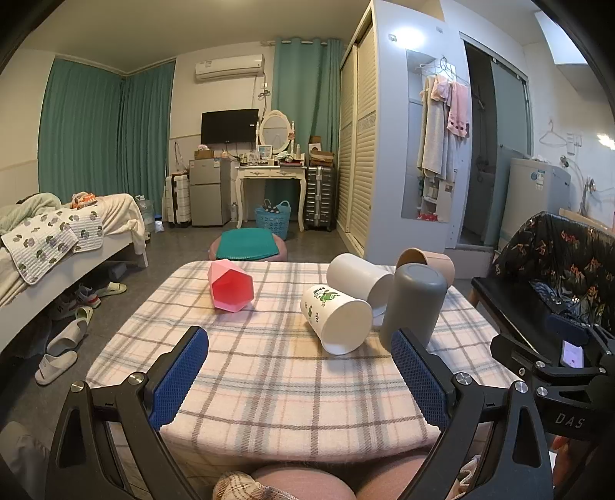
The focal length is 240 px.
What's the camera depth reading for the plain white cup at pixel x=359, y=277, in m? 0.33 meters
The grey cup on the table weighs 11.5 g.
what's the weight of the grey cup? The grey cup weighs 11.5 g.
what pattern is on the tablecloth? Plaid checks
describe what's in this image Two black gripper jaws with blue pads face a cloth-covered table holding several cups, in a room with a bed, green curtains, a wardrobe and a dressing table.
